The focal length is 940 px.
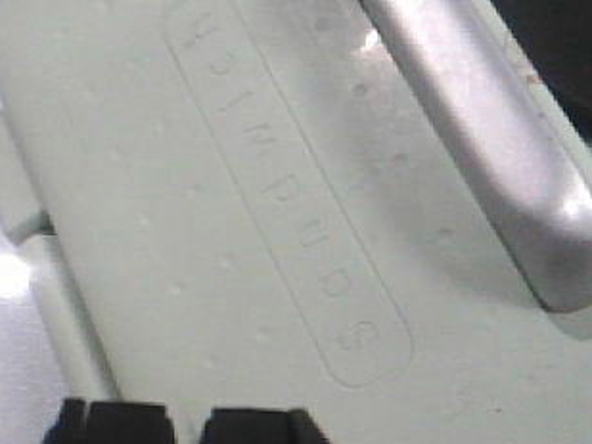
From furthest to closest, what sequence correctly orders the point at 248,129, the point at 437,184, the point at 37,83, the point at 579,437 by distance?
the point at 37,83, the point at 248,129, the point at 437,184, the point at 579,437

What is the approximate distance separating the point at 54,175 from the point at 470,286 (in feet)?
0.488

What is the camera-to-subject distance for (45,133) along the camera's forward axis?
1.089 ft

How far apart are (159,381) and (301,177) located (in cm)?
8.0

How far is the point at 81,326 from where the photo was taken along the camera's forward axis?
331 millimetres

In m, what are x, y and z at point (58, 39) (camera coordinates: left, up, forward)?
(0.087, 0.067, 0.339)

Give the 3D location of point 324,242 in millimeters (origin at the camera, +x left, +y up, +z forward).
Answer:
(-9, -6, 292)

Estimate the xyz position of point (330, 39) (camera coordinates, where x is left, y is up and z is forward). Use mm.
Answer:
(-11, 59, 307)

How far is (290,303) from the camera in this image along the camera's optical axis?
29.1cm

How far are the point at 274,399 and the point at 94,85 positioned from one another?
129 millimetres

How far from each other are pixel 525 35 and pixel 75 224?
0.644 feet

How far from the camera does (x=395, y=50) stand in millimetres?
263

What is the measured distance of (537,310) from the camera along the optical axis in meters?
0.270

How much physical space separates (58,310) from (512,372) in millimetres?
159

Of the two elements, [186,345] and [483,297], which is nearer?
[483,297]

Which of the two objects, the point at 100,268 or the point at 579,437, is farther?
the point at 100,268

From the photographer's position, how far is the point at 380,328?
0.281 m

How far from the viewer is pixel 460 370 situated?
0.893 ft

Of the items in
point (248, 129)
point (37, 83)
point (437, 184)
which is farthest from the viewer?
point (37, 83)

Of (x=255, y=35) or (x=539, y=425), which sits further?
(x=255, y=35)

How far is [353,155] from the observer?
0.296 meters

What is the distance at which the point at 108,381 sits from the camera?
32.2cm

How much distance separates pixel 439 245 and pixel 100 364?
0.126 meters
